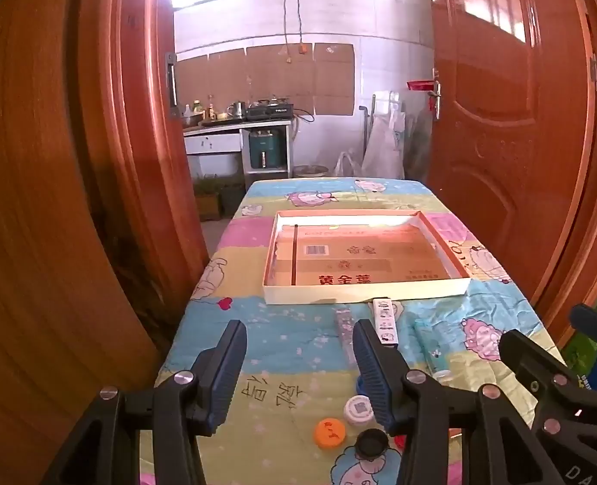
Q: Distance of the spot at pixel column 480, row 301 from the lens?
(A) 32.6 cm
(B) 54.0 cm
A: (A) 32.6 cm
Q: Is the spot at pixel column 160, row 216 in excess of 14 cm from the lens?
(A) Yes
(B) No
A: (A) Yes
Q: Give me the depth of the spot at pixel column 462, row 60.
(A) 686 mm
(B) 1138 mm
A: (A) 686 mm
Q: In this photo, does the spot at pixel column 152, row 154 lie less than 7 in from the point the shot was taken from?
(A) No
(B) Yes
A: (A) No
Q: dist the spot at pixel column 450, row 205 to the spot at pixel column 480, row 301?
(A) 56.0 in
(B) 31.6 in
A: (B) 31.6 in
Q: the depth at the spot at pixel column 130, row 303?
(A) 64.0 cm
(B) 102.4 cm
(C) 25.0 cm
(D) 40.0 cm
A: (C) 25.0 cm
